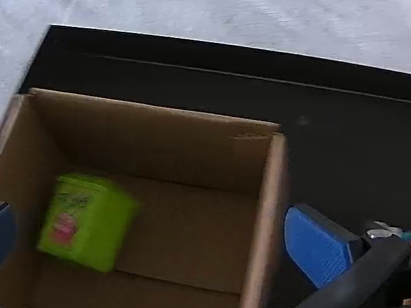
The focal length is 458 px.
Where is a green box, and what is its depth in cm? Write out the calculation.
Position in the image: (88, 221)
Edge pixels: (73, 262), (103, 177)
Size in pixels = sqrt((103 - 73)^2 + (262 - 177)^2) = 90 px
Actual size ≈ 5.1 cm
Depth = focal length * actual size / size in pixels = 458 * 5.1 / 90 = 26.0 cm
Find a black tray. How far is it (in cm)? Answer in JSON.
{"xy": [381, 123], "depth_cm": 31.1}
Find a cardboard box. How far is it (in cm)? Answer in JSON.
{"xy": [155, 135], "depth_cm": 25.0}
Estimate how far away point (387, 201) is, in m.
0.28
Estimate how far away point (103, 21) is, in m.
0.41
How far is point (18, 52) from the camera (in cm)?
40.0
